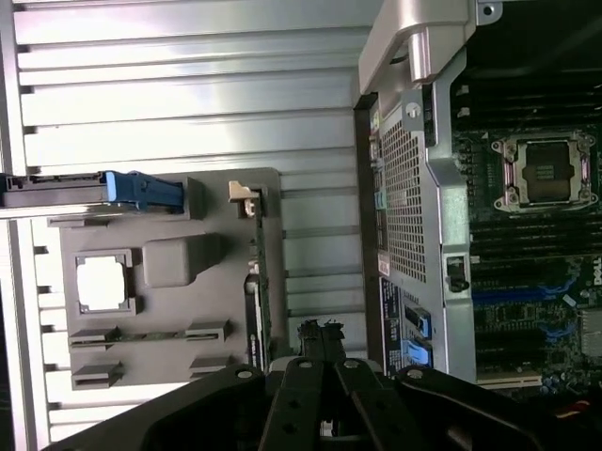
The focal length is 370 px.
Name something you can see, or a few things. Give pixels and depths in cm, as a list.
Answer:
- pale metal bracket [243, 195]: 24.2 cm
- gpu [252, 304]: 28.8 cm

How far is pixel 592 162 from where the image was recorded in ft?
1.15

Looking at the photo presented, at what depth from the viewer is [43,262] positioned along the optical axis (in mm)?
368

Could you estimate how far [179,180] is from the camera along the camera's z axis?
0.32 m

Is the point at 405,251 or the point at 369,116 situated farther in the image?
the point at 369,116

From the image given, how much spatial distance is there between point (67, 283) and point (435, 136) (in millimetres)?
354

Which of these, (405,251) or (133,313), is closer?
(405,251)

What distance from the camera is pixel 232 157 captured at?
0.36m

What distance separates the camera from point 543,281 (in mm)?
352

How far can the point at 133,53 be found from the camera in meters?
0.36

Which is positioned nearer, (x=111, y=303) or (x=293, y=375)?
(x=293, y=375)

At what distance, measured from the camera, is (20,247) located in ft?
1.20

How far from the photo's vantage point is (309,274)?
1.210ft

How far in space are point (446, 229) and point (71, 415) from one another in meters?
0.41

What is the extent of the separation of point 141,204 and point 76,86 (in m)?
0.21

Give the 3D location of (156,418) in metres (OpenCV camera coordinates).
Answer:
(-0.032, 0.042, 0.081)

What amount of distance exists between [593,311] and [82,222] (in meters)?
0.47

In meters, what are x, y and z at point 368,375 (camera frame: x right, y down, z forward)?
(0.019, 0.041, 0.104)
